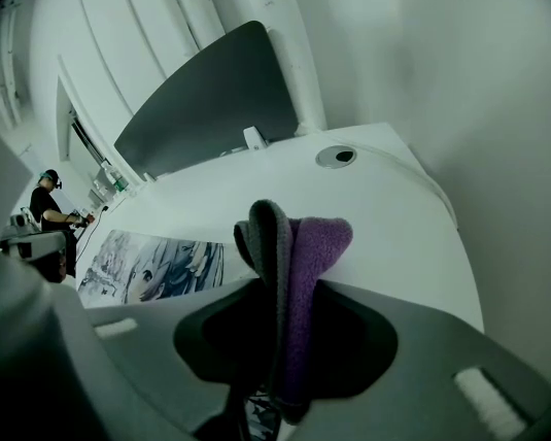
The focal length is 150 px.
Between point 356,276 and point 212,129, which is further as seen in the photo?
point 212,129

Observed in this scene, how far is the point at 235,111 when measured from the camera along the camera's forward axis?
29.5cm

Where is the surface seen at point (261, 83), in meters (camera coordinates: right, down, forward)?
(-0.033, -0.259, 0.234)

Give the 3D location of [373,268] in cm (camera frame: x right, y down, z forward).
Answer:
(8.1, 4.2, 11.5)

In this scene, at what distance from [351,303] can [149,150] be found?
0.705 m

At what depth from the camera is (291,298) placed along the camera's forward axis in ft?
0.277

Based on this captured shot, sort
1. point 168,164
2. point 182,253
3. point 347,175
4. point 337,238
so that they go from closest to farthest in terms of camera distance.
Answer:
point 337,238 < point 347,175 < point 182,253 < point 168,164

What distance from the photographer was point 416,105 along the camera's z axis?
0.470ft

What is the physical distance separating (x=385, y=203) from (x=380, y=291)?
0.093 metres

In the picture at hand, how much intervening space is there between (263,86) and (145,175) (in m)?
0.677

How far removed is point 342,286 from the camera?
0.082 metres

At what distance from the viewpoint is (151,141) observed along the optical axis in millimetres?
423

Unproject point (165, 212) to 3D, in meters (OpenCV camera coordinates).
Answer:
(-0.269, -0.013, 0.341)

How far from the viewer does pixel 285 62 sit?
200 millimetres

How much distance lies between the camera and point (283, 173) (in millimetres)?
250

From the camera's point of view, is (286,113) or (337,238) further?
(286,113)

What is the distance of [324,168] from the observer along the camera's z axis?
21.9 centimetres

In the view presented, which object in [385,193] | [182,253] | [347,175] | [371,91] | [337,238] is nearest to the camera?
[337,238]

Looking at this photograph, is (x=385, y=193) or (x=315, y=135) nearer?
(x=385, y=193)

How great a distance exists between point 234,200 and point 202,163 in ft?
1.012

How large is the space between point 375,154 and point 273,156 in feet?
0.641

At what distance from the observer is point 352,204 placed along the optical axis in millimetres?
161

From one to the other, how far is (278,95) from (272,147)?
117 mm
